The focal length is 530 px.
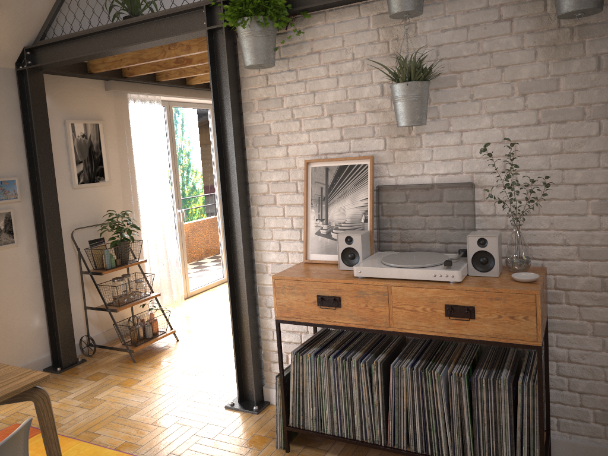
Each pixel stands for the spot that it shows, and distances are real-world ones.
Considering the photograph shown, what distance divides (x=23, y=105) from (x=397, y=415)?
3.50 m

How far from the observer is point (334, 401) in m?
2.64

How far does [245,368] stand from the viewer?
339cm

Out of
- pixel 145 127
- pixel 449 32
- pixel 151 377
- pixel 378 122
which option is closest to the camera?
pixel 449 32

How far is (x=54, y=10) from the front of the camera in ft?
12.5

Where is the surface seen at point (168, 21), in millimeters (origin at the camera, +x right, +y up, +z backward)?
(-860, 1170, -3335)

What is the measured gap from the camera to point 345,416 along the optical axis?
8.63 feet

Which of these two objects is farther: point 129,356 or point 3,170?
point 129,356

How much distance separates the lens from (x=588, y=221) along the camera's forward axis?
7.90 ft

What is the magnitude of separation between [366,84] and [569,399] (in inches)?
73.7

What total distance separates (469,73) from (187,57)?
8.78 ft

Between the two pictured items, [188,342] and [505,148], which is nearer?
[505,148]

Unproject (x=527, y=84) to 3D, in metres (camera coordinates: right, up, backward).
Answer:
(1.04, 0.57, -2.46)

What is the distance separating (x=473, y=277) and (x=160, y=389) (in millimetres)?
2401

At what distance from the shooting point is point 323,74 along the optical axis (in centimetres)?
293

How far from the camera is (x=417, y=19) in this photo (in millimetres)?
2656

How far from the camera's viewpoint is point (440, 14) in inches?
102

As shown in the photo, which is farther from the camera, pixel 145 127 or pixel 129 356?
pixel 145 127

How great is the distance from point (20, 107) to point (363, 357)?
322 centimetres

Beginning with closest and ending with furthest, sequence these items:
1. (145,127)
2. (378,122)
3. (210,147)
(378,122) < (145,127) < (210,147)

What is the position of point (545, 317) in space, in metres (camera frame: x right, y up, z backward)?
(1.10, -0.51, -2.38)

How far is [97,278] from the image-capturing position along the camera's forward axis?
184 inches

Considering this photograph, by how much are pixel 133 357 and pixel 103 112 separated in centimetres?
218
